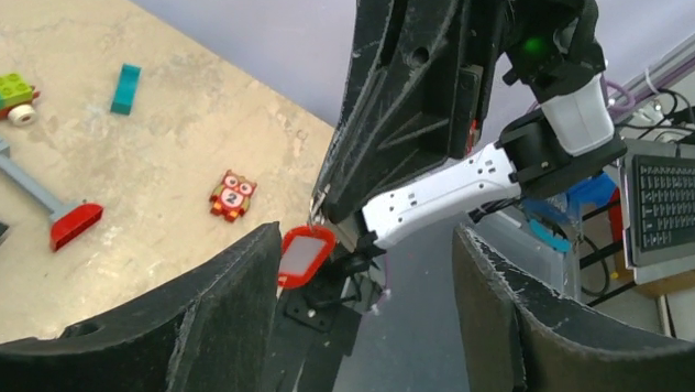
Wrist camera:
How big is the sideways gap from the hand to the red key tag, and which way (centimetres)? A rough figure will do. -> 3 cm left
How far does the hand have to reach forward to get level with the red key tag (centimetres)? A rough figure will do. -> 3 cm
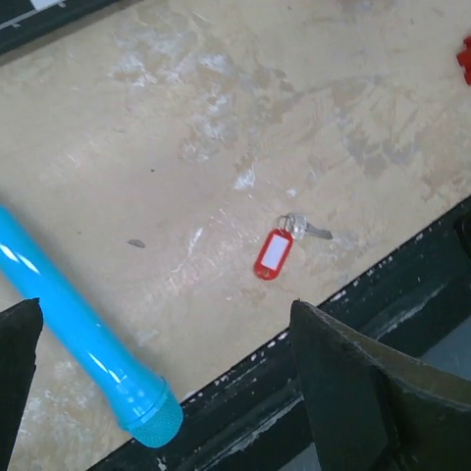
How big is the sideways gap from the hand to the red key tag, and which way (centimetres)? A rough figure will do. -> 9 cm right
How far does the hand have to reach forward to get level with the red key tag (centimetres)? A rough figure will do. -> 16 cm
